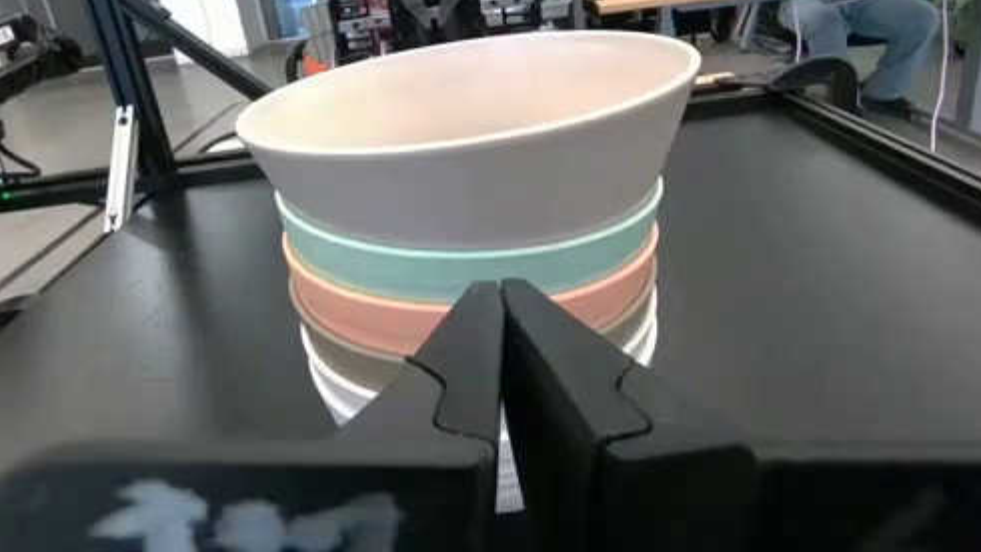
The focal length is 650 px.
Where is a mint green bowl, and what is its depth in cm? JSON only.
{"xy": [397, 273], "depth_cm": 20.6}
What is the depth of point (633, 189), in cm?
21.0
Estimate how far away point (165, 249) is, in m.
0.609
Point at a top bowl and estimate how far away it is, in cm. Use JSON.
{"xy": [481, 143], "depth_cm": 17.8}
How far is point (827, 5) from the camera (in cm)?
252.6
